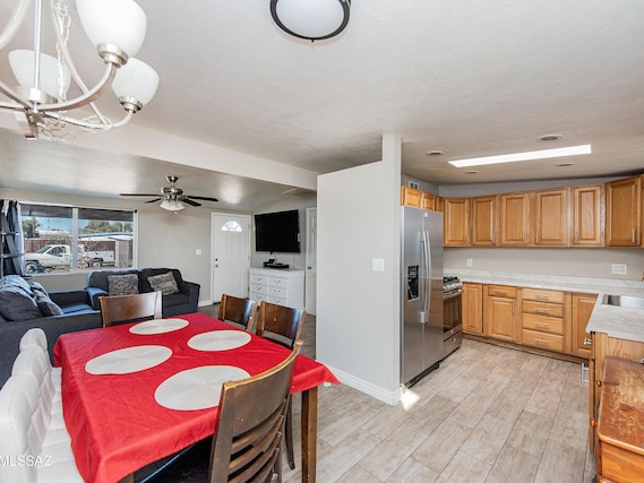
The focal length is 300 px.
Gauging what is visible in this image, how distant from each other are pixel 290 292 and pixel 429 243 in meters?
3.06

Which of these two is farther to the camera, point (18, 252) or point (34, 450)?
point (18, 252)

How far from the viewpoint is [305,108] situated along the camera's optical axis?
7.02 ft

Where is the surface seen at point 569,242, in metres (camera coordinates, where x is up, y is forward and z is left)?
(-0.01, 3.71, -2.98)

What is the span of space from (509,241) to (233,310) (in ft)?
12.2

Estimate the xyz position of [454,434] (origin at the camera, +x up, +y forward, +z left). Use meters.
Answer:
(-1.38, 2.18, -0.94)

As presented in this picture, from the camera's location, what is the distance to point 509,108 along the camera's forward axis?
2.09 meters

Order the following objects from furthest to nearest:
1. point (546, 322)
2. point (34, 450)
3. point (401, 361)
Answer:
point (546, 322) > point (401, 361) > point (34, 450)

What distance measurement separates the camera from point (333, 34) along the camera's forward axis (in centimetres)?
130

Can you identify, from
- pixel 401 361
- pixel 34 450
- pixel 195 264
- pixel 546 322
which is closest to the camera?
pixel 34 450

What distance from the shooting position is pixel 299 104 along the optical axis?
2.09 meters

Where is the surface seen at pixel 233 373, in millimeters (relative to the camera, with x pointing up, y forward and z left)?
(-587, 1327, 394)

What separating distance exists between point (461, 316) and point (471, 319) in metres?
0.29

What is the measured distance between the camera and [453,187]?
4881 mm

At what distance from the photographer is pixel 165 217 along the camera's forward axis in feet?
19.6

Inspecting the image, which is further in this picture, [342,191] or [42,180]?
[42,180]

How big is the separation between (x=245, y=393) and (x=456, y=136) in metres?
2.61

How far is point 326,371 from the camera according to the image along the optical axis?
152 cm

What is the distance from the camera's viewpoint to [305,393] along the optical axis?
5.06 feet

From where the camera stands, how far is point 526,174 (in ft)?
12.7

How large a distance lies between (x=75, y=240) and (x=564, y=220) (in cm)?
744

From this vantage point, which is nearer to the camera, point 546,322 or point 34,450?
point 34,450

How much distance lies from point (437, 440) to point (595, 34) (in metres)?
2.45
